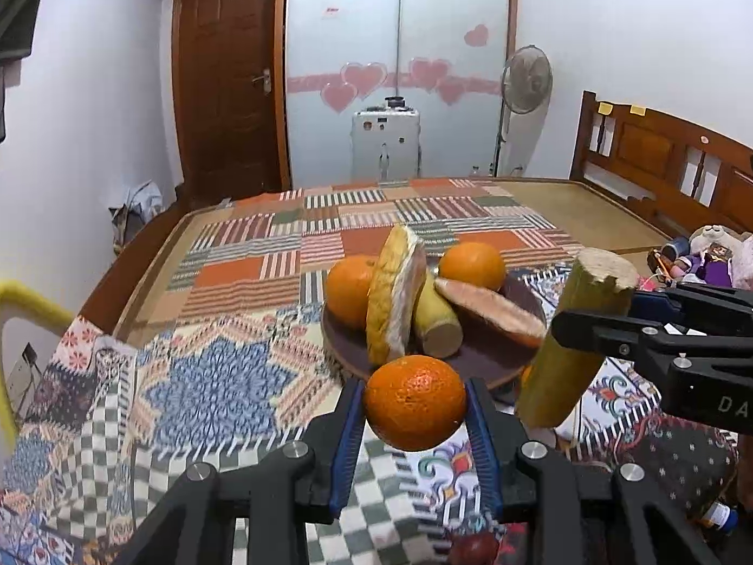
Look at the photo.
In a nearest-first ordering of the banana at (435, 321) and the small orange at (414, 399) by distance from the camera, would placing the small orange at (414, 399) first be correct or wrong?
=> correct
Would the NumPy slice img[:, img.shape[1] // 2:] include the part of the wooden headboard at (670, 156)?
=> yes
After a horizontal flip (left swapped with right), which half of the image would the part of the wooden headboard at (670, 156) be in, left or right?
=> left
